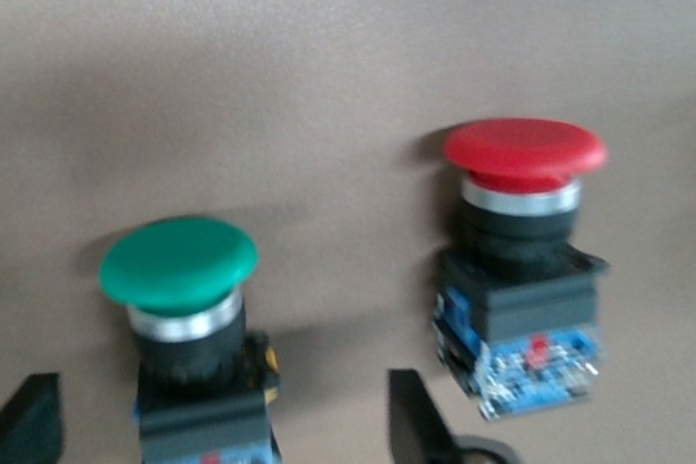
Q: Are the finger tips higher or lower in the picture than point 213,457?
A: In the picture, the finger tips appear higher than point 213,457.
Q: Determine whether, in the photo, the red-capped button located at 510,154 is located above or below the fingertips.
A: In the photo, the red-capped button located at 510,154 is above the fingertips.
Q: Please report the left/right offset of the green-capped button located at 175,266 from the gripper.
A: 0.4 in to the left to line up with the green-capped button located at 175,266.
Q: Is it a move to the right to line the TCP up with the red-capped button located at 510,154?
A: Yes.
